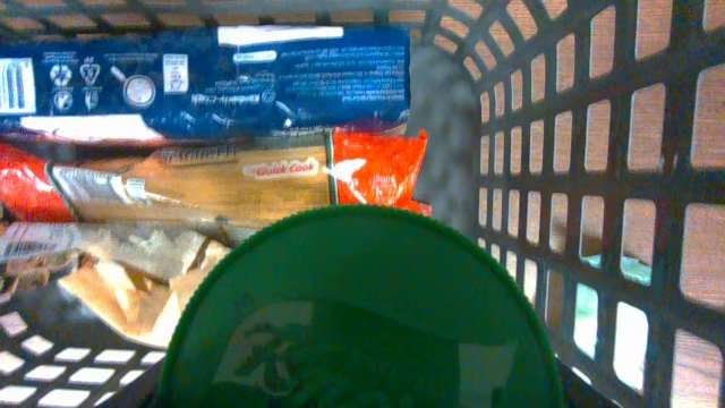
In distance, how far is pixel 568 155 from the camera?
157 millimetres

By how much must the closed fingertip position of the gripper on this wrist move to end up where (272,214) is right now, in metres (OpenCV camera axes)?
(-0.056, -0.027, 0.145)

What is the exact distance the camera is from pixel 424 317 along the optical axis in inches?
2.74

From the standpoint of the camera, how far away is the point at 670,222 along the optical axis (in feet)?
0.35

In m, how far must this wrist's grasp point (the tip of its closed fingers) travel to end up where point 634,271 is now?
0.10

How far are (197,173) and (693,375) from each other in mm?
250

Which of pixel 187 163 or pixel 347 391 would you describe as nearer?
pixel 347 391

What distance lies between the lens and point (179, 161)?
0.782 ft

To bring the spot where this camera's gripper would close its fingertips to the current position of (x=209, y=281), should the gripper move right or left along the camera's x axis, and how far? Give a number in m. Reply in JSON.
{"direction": "left", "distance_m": 0.029}

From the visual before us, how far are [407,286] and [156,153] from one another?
0.22 metres

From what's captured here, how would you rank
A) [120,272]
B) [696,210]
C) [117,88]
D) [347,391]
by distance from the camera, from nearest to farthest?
1. [347,391]
2. [696,210]
3. [117,88]
4. [120,272]

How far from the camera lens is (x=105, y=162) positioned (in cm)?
23.7

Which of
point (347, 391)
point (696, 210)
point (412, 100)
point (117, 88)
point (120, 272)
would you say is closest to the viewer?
point (347, 391)

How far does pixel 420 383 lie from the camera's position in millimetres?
67

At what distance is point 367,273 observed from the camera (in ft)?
0.24

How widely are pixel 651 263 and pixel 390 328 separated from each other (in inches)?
3.78

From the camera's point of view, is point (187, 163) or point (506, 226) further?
point (187, 163)

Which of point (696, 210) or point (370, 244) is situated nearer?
point (370, 244)

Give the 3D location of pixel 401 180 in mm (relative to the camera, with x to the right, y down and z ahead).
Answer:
(26, -14, 225)

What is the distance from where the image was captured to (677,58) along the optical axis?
10.5 centimetres

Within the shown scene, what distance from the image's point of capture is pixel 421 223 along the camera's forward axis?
0.07 metres

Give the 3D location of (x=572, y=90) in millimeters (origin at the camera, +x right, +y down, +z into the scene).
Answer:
(89, -47, 153)

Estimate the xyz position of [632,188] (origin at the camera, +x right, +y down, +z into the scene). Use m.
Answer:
(0.091, -0.005, 0.121)

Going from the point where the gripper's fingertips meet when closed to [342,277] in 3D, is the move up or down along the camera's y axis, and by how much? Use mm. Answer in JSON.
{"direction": "up", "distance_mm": 20}

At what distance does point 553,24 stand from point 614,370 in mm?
140

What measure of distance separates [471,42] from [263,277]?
21.0 cm

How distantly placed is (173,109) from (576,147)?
0.21 metres
